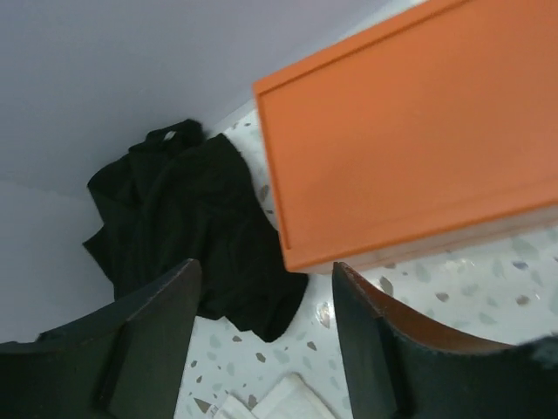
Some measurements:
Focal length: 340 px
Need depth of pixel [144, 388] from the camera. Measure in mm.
87
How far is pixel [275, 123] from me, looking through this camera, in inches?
10.7
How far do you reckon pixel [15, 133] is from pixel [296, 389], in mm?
441
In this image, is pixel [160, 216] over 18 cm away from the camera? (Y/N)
Y
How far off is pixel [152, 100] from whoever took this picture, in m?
0.439
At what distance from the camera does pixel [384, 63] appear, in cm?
24.3
